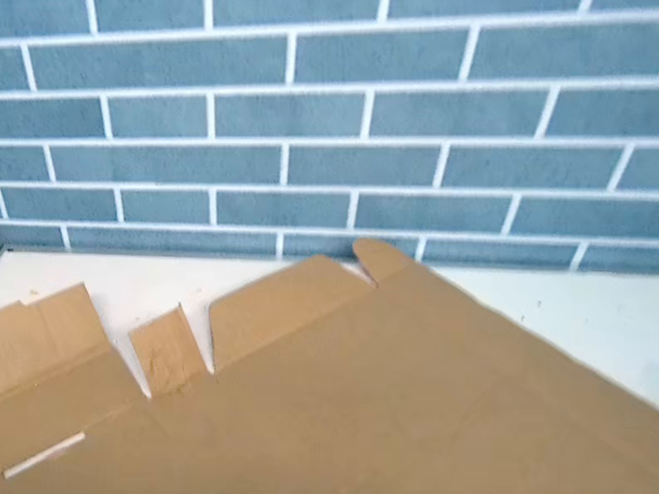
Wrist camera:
What's the distance to the spot at pixel (x=65, y=241) from the camera position? Report lengths in cm. Answer: Roughly 53.4 cm from the viewpoint.
What is the distance between the spot at pixel (x=60, y=147) and the spot at pixel (x=571, y=477), measured point to point? Report lengths in cm. Answer: ~45.0 cm
The spot at pixel (x=571, y=477) or the spot at pixel (x=60, y=147), which one's closer? Answer: That's the spot at pixel (x=571, y=477).
Of the spot at pixel (x=525, y=293) and the spot at pixel (x=165, y=362), which has the smaller depth? Answer: The spot at pixel (x=165, y=362) is closer to the camera.
